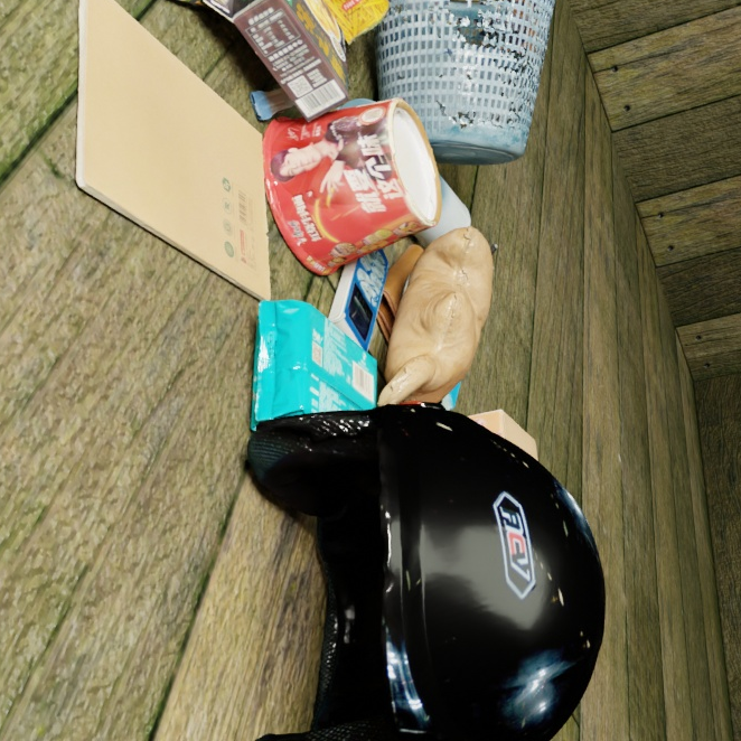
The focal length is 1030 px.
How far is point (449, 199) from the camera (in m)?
0.995
